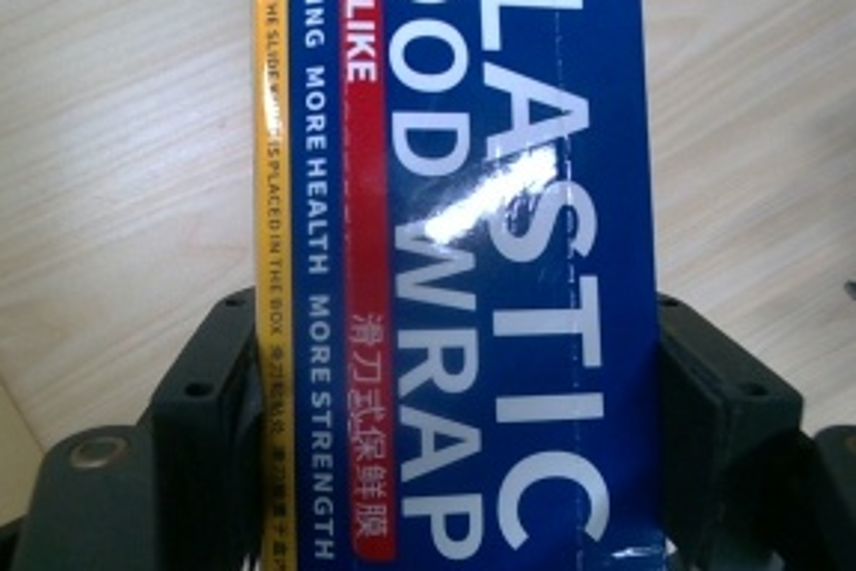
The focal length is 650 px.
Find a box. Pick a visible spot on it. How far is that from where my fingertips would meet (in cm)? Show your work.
Where the fingertips would meet: at (435, 334), depth ≈ 11.4 cm
Box: at (456, 278), depth ≈ 8.6 cm
Ahead = object depth - fingertip depth = 8.6 - 11.4 = -2.8 cm
Right of the fingertips ≈ 0.0 cm
Down from the fingertips ≈ -0.9 cm
Total distance = sqrt(ahead^2 + right^2 + down^2) = sqrt((-2.8)^2 + 0.0^2 + (-0.9)^2) = 2.9 cm
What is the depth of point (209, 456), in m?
0.071
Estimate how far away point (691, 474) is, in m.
0.079
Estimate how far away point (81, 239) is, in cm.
26.2
